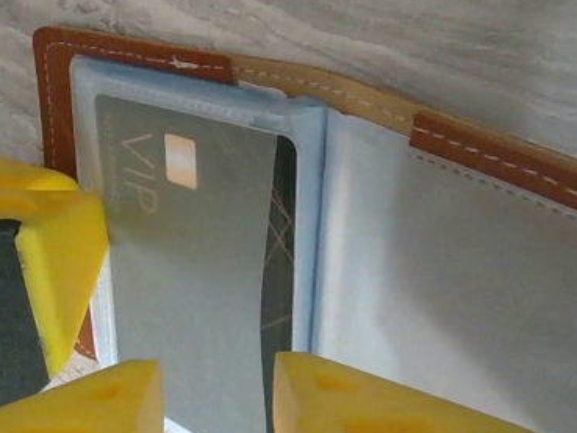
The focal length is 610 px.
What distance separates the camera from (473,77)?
0.106m

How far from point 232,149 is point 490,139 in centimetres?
4.7

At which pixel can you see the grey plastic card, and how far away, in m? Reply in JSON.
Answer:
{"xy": [194, 294], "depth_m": 0.140}

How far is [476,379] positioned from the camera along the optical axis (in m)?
0.123

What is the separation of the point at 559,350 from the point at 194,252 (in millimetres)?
72

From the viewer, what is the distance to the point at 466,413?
7.6cm

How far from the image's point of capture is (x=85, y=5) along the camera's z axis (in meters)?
0.137

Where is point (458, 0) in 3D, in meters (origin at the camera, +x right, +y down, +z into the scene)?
(0.028, -0.036, 0.101)

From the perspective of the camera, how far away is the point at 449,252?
116mm

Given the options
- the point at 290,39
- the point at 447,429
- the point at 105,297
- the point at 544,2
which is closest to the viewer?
the point at 447,429

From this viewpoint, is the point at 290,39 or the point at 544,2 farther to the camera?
the point at 290,39

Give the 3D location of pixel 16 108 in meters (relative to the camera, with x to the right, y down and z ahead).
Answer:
(-0.078, -0.031, 0.165)

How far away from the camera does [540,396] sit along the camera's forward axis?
0.119m

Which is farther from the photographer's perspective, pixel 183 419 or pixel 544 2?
pixel 183 419

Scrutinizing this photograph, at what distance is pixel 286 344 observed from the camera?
0.135 metres

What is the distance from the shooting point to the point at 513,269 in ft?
0.368

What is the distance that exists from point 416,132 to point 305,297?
0.043 m
